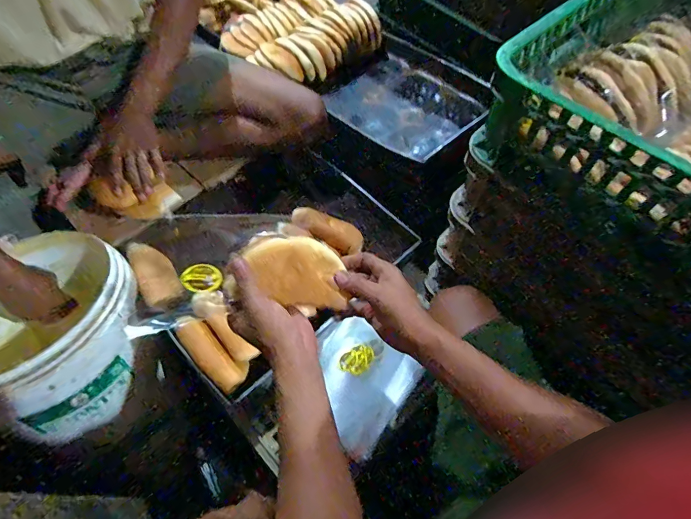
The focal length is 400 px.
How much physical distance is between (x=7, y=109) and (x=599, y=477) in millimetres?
1029

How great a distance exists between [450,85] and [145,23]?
2.617 feet

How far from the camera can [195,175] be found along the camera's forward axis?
2.741ft

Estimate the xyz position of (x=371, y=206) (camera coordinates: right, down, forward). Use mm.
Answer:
(56, -115, 860)

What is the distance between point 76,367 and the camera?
55.9cm

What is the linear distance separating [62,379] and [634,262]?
2.505 feet

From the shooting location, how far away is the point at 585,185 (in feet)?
1.582

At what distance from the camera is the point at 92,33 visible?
2.385 ft

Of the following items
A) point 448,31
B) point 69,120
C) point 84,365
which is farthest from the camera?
point 448,31

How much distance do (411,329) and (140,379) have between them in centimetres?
53.9

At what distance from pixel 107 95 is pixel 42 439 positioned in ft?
2.094

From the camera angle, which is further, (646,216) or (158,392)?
(158,392)

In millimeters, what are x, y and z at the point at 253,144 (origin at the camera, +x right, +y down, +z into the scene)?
(-194, -243, 846)

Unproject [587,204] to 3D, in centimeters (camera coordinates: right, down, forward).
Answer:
(29.9, -6.9, 49.6)

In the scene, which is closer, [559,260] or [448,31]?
[559,260]

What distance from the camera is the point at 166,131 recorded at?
0.800 metres

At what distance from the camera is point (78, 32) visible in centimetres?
71.2

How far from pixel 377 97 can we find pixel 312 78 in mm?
195

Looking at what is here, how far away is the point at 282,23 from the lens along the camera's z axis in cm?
119.9

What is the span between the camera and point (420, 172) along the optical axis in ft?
3.024

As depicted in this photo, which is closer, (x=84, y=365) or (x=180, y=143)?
(x=84, y=365)

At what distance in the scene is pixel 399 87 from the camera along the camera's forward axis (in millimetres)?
1183

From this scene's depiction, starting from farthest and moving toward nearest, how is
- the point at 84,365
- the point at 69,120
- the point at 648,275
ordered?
the point at 69,120
the point at 84,365
the point at 648,275
